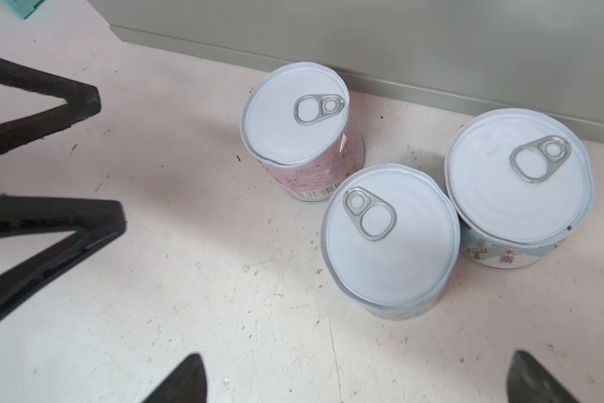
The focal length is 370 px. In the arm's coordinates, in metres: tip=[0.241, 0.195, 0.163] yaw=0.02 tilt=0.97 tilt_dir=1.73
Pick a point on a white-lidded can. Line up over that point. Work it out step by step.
White-lidded can: at (518, 164)
Spot straight below the gripper: (396, 372)
Gap right in the image ≈ 0.077 m
Gap up in the image ≈ 0.091 m
Image right, in the arm's axes = (cos(yaw), sin(yaw)) = (cos(0.02), sin(0.02)) = (1.000, 0.020)
Image up, in the arm's axes = (-sin(yaw), cos(yaw)) = (-0.020, 1.000)
Move = gap right × image right + gap up × image up = 0.077 × (1.000, 0.020) + 0.091 × (-0.020, 1.000) = (0.075, 0.093) m
Target = tip + move = (0.241, 0.195) + (0.075, 0.093) = (0.316, 0.288) m
Distance to move = √(0.075² + 0.093²) = 0.119 m
Lined up to begin with (within 0.02 m)? 0.119 ≥ 0.02, so no
